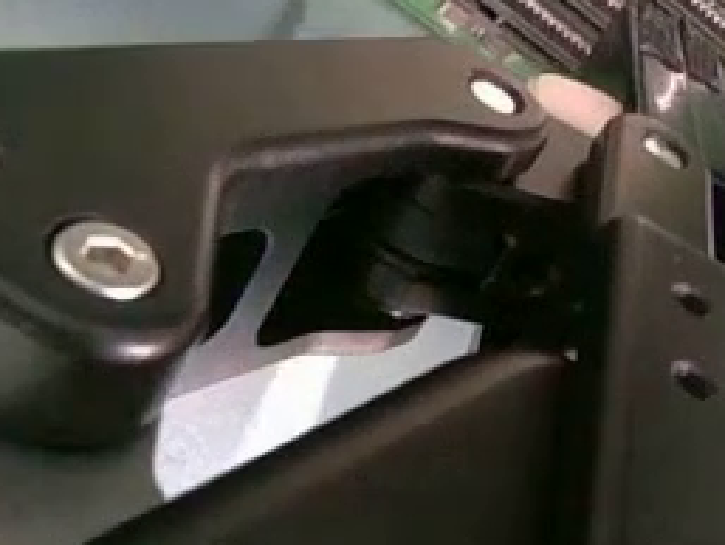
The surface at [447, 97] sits 0.12 m from the camera.
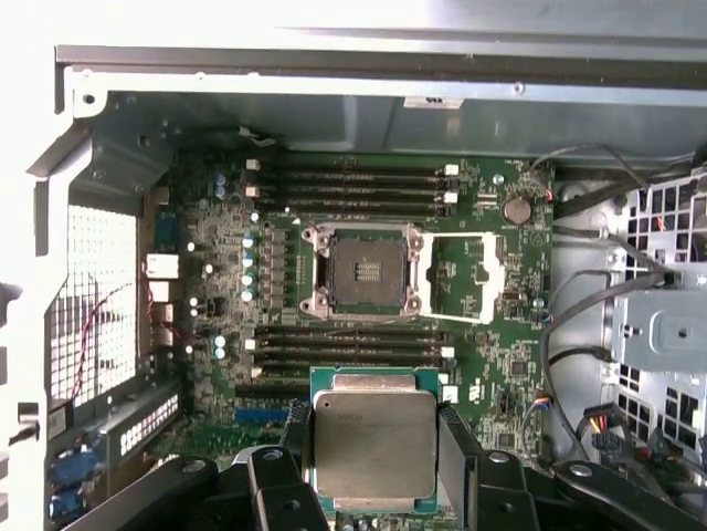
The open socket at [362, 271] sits 0.34 m from the camera.
